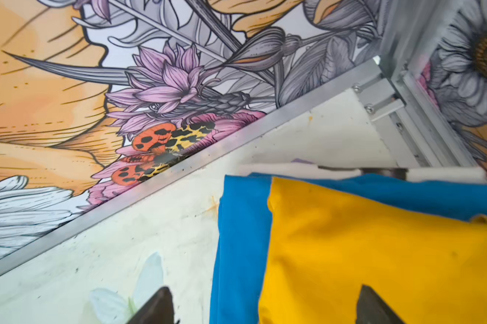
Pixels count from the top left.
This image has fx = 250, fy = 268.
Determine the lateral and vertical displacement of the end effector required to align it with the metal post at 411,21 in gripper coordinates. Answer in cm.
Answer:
Right by 14.1 centimeters and up by 9.1 centimeters.
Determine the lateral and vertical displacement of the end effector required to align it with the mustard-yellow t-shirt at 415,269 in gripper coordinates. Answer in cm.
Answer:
Right by 10.1 centimeters and down by 4.7 centimeters.
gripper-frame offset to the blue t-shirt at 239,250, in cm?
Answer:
Left by 2.1 centimeters, down by 8.6 centimeters and forward by 10.8 centimeters.
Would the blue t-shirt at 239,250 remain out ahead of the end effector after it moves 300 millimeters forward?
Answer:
No.
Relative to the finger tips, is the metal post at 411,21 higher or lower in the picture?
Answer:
Higher.
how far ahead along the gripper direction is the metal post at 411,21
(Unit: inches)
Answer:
~7.8 inches.
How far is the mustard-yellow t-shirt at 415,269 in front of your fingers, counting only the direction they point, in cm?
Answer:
~5.2 centimeters.
